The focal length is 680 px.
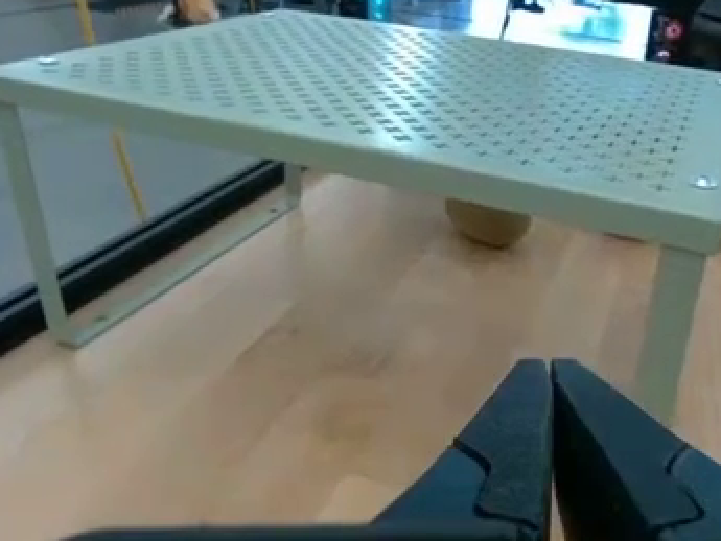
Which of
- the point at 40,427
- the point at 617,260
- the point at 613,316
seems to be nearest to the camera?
the point at 40,427

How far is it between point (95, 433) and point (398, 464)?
144 mm

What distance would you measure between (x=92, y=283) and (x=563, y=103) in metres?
0.31

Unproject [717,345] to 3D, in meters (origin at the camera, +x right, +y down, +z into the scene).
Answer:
(0.218, 0.046, 0.383)

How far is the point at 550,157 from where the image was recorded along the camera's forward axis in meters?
0.23

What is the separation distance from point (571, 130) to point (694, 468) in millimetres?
217

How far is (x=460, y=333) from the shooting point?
40.5 cm

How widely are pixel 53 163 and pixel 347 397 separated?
2.91 meters

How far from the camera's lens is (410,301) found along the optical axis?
0.44m

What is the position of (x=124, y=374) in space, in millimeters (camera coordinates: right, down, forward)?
(-121, 55, 384)

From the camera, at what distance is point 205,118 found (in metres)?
0.27

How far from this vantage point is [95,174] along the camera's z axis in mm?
2879

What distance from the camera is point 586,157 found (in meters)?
0.23

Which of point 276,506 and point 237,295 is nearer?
point 276,506

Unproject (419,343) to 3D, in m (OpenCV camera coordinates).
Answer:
(0.036, 0.043, 0.398)

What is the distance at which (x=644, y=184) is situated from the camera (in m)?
0.21

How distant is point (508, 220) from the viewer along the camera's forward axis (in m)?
0.48

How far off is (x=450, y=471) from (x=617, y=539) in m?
0.02

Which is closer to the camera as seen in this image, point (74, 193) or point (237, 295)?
point (237, 295)

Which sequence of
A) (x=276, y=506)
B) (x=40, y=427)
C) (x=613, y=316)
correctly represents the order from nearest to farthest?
(x=276, y=506) < (x=40, y=427) < (x=613, y=316)

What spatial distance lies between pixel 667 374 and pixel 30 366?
1.071 feet

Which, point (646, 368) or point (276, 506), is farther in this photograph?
point (276, 506)

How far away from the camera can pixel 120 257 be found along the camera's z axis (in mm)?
469
